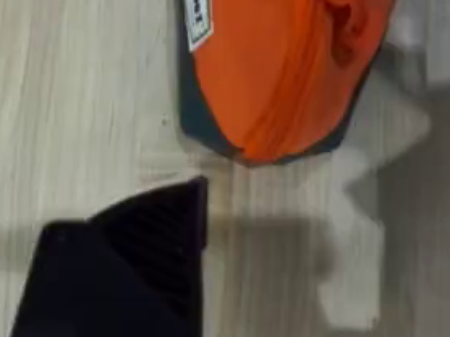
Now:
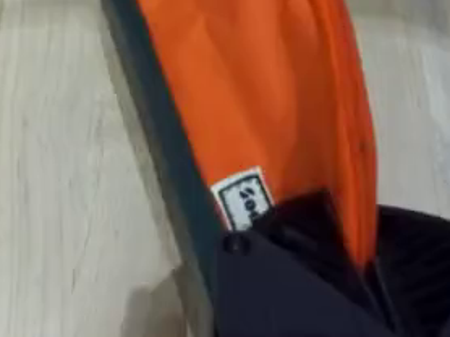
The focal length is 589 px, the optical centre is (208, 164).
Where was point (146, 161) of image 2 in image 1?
out of view
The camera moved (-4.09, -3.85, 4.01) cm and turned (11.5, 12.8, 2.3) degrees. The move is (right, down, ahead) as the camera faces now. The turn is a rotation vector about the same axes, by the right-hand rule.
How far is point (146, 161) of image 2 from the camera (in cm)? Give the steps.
Same point in image 1: out of view, so can't triangulate
Depth by eye ≈ 27.1 cm
